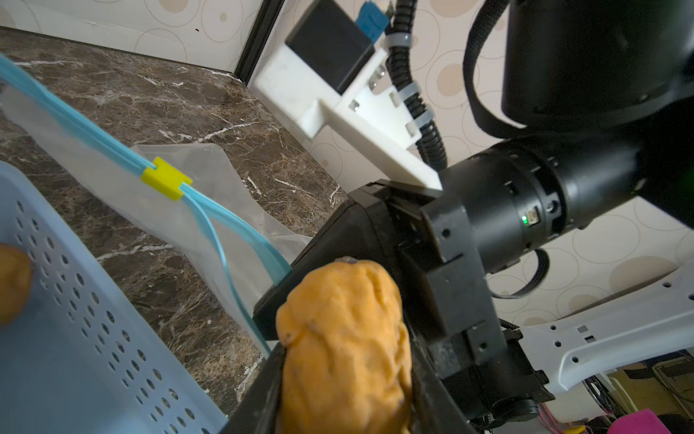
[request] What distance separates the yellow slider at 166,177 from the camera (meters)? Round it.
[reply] about 0.10m
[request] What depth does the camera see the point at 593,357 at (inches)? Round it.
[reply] about 11in
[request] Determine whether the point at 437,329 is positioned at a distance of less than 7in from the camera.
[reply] yes
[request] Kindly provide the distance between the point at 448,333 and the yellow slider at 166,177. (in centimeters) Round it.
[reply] about 13cm
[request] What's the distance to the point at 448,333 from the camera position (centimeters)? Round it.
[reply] about 9cm
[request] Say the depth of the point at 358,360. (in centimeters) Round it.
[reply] about 7cm
